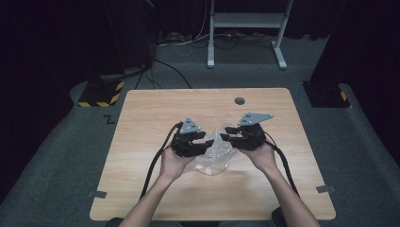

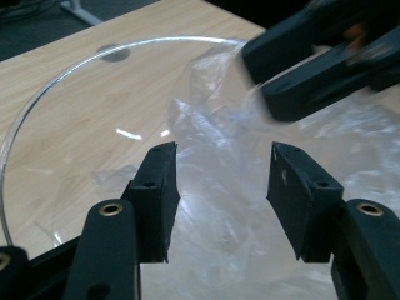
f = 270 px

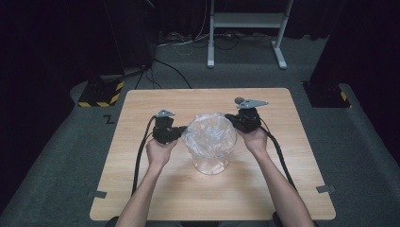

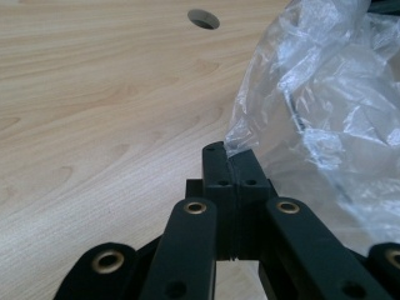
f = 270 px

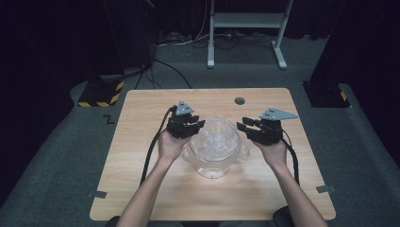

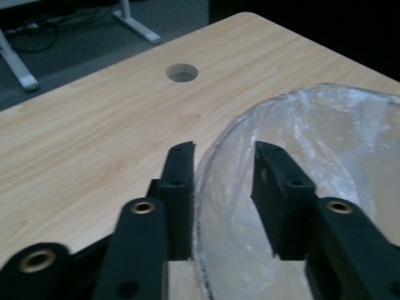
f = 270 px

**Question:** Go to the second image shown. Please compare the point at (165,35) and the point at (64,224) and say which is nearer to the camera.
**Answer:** The point at (64,224)

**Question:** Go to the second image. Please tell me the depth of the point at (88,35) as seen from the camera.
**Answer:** 442 mm

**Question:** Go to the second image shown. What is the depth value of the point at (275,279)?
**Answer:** 231 mm

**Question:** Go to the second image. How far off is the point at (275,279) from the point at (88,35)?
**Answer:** 442 mm

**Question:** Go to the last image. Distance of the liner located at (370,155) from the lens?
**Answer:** 164 mm

